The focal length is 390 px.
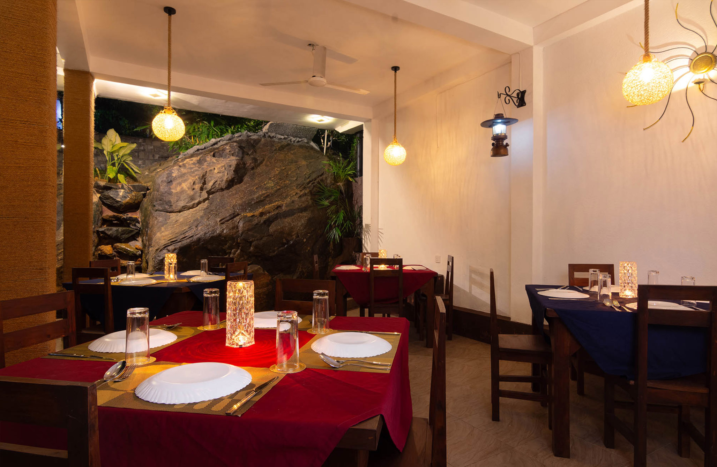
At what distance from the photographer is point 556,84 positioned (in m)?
3.94

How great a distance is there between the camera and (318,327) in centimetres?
170

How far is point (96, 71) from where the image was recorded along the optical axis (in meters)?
4.80

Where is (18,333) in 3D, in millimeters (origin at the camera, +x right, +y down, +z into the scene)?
(-1426, 421, 1633)

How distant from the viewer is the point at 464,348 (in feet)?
14.0

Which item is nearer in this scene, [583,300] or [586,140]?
[583,300]

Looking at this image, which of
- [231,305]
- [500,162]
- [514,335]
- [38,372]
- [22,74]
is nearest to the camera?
[38,372]

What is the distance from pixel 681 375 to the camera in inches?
76.3

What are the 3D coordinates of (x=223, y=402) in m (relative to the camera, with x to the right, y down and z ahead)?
(-0.35, 0.43, 1.00)

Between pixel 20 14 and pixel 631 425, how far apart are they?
4.44 meters

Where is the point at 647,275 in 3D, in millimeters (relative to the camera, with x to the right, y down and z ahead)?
(2219, 323, 2992)

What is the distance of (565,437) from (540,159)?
2749 mm

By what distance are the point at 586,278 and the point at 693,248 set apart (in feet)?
2.50

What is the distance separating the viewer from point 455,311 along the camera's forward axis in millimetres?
4914

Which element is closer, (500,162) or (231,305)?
(231,305)

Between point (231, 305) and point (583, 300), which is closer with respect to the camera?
point (231, 305)

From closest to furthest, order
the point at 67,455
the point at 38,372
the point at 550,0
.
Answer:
the point at 67,455 → the point at 38,372 → the point at 550,0

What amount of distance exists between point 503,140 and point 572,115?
68cm

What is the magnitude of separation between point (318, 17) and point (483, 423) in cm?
382

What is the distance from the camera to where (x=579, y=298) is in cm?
255

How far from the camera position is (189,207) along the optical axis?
6.21m

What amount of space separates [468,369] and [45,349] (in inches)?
125

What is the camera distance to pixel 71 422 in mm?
692
